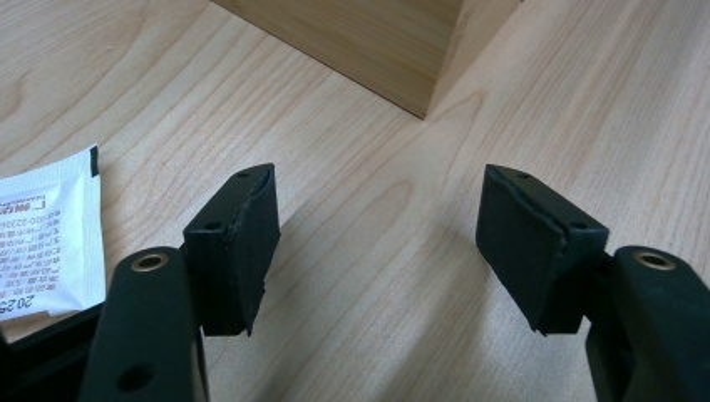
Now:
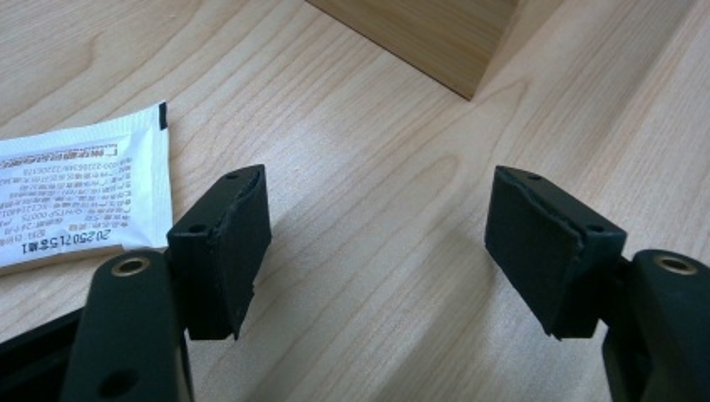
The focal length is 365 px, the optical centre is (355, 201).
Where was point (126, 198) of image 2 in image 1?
[54, 256]
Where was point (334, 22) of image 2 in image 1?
[280, 44]
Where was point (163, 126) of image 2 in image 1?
[94, 172]
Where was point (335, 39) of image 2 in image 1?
[282, 62]
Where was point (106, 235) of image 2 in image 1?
[29, 302]
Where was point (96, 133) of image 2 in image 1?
[22, 184]
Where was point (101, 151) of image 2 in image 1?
[27, 205]
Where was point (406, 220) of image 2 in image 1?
[358, 255]
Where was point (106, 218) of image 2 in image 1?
[30, 282]
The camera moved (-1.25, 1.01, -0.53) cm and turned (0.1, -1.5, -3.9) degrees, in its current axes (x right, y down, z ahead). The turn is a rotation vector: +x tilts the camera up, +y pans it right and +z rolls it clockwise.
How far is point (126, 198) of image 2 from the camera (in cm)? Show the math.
Same point in image 1: (54, 256)
Lens distortion: small
With the camera's turn undone = (54, 256) rotated by (-0.1, 1.5, 3.9) degrees = (67, 236)
Shift in x = 67 − 126 = -59 px
Pixels from centre = 67 − 355 = -288 px
Depth = (focal length × move right − pixels from centre × move ahead) / shift = (365 × (-1.25) − (-288) × (-0.53)) / (-59) = (-456.25 − 152.64) / (-59) = -608.89 / (-59) = 10.3 cm
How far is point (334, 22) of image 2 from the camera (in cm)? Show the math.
Same point in image 1: (280, 44)
Lens distortion: small
With the camera's turn undone = (280, 44) rotated by (-0.1, 1.5, 3.9) degrees = (301, 41)
Shift in x = 301 − 334 = -33 px
Pixels from centre = 301 − 355 = -54 px
Depth = (focal length × move right − pixels from centre × move ahead) / shift = (365 × (-1.25) − (-54) × (-0.53)) / (-33) = (-456.25 − 28.62) / (-33) = -484.87 / (-33) = 14.7 cm
